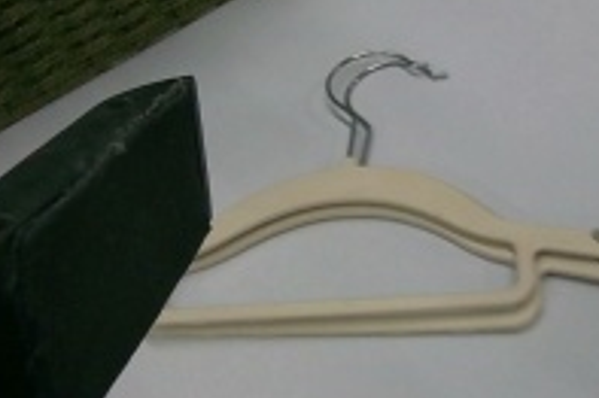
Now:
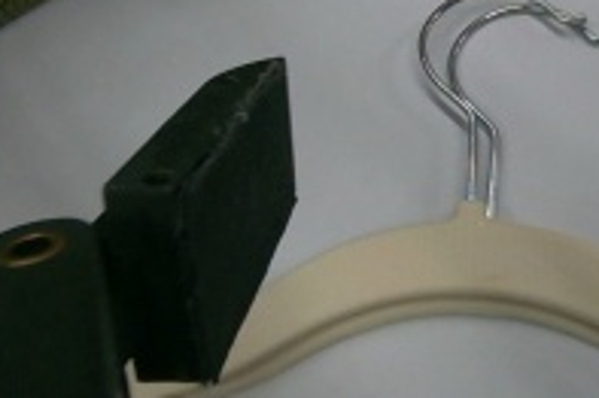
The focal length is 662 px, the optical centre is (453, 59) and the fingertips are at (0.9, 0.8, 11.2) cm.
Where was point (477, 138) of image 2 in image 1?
[355, 129]
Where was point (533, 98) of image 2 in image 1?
[394, 109]
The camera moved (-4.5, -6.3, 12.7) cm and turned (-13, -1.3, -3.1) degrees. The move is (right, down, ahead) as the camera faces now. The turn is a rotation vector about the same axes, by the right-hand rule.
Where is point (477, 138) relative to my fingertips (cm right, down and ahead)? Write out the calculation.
In image 1: (355, 129)
Lens distortion: small
With the camera's turn undone = (355, 129) rotated by (13, 1.3, 3.1) degrees = (371, -27)
Parallax in y = -27 − 138 = -165 px
Pixels from centre = -27 − 59 = -86 px
Depth = (focal length × move down − pixels from centre × move ahead) ÷ parallax = (662 × (-6.3) − (-86) × 12.7) ÷ (-165) = (-4170.6 − (-1092.2)) ÷ (-165) = -3078.4 ÷ (-165) = 18.7 cm
Right of the camera = (x − centre x) × depth ÷ focal length = (477 − 453) × 18.7 ÷ 662 = 0.7 cm
Down from the camera = (y − centre y) × depth ÷ focal length = (138 − 59) × 18.7 ÷ 662 = 2.2 cm
From the fingertips = (right, down, depth) − fingertips = (0.7, 2.2, 18.7) − (0.9, 0.8, 11.2) = (-0.2, 1.4, 7.5) cm
Between the fingers? no
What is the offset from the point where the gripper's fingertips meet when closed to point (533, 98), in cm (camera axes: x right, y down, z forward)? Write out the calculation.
In image 1: (394, 109)
Lens distortion: small
With the camera's turn undone = (394, 109) rotated by (13, 1.3, 3.1) degrees = (410, -45)
Parallax in y = -45 − 98 = -143 px
Pixels from centre = -45 − 59 = -104 px
Depth = (focal length × move down − pixels from centre × move ahead) ÷ parallax = (662 × (-6.3) − (-104) × 12.7) ÷ (-143) = (-4170.6 − (-1320.8)) ÷ (-143) = -2849.8 ÷ (-143) = 19.9 cm
Right of the camera = (x − centre x) × depth ÷ focal length = (533 − 453) × 19.9 ÷ 662 = 2.4 cm
Down from the camera = (y − centre y) × depth ÷ focal length = (98 − 59) × 19.9 ÷ 662 = 1.2 cm
From the fingertips = (right, down, depth) − fingertips = (2.4, 1.2, 19.9) − (0.9, 0.8, 11.2) = (1.5, 0.4, 8.7) cm
Between the fingers? no
